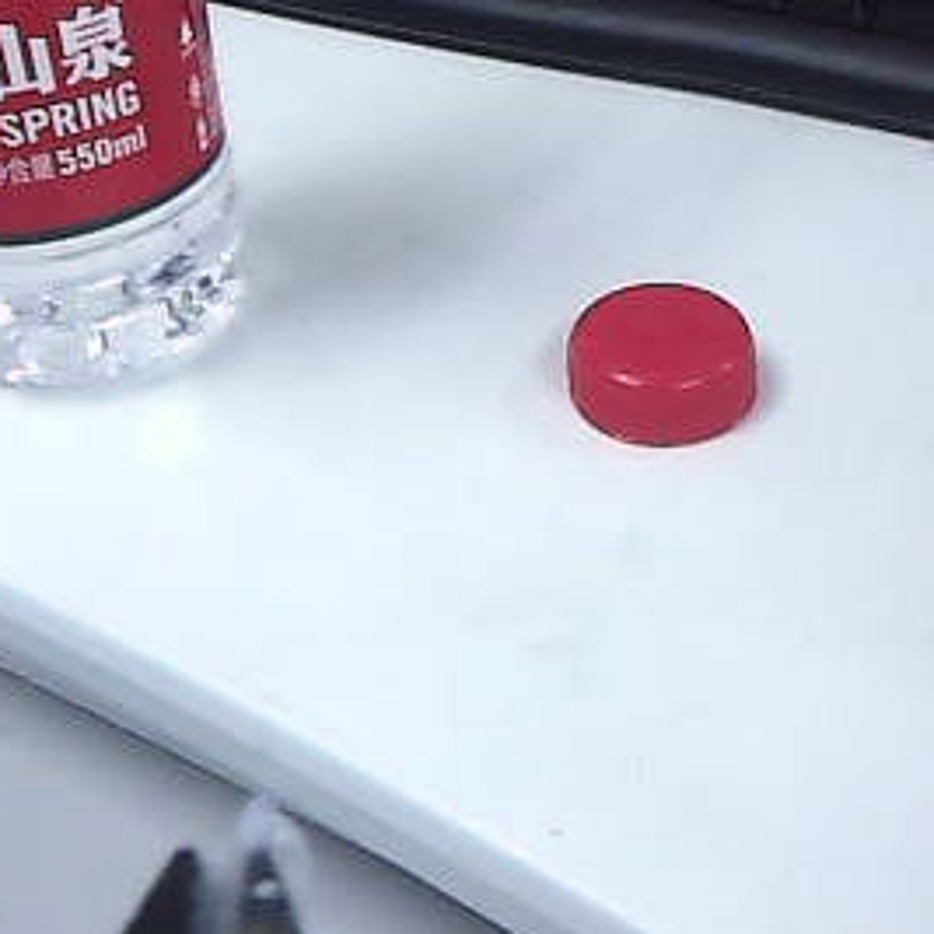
Test: the red cap width greater than 18mm? Return a boolean.
True
The red cap is how far from the camera?
266mm
